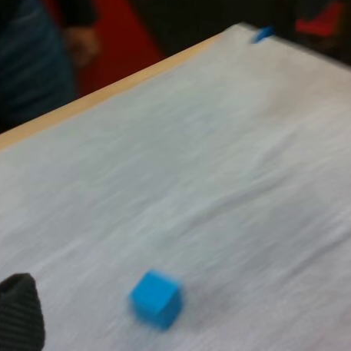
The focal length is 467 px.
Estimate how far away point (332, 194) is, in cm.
55.5
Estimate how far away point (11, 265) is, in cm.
53.1
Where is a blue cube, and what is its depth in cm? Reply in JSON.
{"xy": [156, 298], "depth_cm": 42.7}
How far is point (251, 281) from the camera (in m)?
0.475
